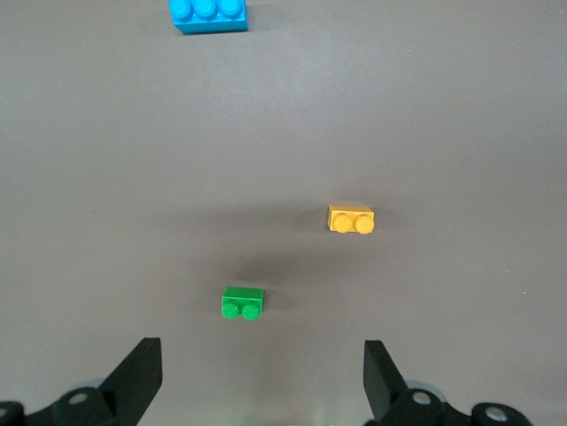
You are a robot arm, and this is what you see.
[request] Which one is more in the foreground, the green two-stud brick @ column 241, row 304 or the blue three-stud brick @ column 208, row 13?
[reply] blue three-stud brick
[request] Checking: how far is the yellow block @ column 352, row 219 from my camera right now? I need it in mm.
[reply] 492
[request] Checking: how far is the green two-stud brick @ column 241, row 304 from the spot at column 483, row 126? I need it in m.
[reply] 0.451
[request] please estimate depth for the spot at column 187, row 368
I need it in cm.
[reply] 60.4
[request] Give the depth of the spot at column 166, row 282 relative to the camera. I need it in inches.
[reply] 22.1
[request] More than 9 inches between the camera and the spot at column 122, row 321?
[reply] Yes
